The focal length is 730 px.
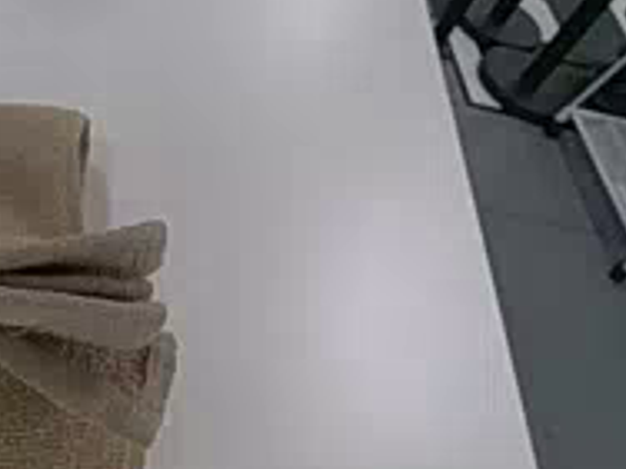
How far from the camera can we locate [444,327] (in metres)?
0.439

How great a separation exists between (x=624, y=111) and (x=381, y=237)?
2.214 metres

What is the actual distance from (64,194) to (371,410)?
0.194 m

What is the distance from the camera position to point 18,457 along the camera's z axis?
273mm

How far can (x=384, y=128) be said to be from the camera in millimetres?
535

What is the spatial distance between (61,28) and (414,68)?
0.275 m

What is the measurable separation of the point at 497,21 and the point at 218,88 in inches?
85.01

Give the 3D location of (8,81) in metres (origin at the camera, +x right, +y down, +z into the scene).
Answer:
(-0.185, -0.094, 0.420)

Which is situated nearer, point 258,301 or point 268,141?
point 258,301

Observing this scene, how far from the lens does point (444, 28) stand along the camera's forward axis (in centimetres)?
230.6

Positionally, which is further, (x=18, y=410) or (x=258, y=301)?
(x=258, y=301)

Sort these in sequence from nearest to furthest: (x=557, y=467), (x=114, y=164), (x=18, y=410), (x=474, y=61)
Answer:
1. (x=18, y=410)
2. (x=114, y=164)
3. (x=557, y=467)
4. (x=474, y=61)

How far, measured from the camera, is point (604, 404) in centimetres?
167.7

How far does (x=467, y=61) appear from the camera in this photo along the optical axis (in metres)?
2.334

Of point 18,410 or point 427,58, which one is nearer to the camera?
point 18,410

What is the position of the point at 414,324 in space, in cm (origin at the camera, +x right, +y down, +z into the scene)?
(5.6, 5.3, 43.2)

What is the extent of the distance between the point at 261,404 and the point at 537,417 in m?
1.336

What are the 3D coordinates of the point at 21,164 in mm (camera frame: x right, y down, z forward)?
(-149, -36, 352)

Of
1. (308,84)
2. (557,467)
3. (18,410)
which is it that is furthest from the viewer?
(557,467)

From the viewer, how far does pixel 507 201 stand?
1.990m

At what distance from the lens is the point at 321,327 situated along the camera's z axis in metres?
0.404

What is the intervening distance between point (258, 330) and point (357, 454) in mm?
80

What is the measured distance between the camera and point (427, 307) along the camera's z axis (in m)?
0.444
